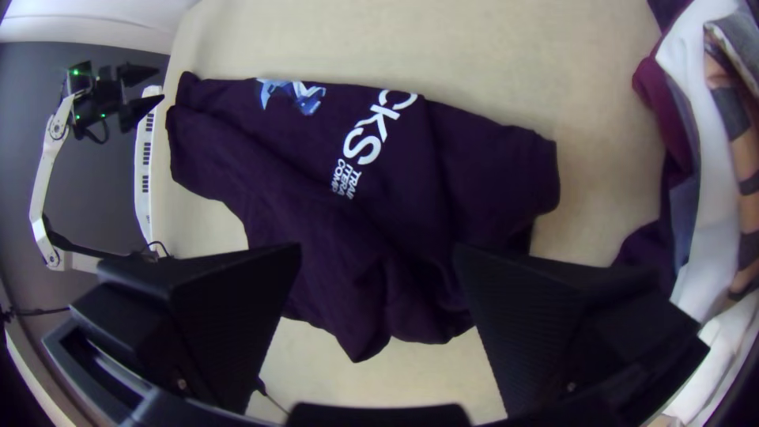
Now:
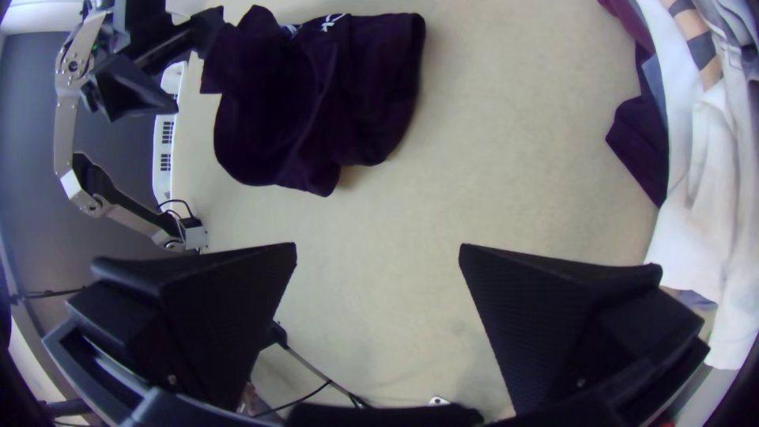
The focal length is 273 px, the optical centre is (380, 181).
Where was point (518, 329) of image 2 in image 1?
on the gripper
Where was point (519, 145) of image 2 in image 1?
hidden
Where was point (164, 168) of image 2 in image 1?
[145, 189]
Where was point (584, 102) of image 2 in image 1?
[587, 230]
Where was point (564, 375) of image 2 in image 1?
on the gripper
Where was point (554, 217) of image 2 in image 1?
hidden
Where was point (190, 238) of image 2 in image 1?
hidden
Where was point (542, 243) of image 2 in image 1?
hidden
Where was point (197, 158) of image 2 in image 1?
[170, 199]
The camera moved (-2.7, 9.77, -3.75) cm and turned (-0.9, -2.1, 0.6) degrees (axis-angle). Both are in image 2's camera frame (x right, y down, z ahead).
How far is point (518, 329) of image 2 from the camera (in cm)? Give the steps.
Same point in image 1: it moves with the camera, so can't triangulate
Depth by eye ≈ 6.3 cm
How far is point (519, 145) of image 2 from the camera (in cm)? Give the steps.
Same point in image 1: hidden, so can't triangulate
Depth by eye ≈ 21.3 cm
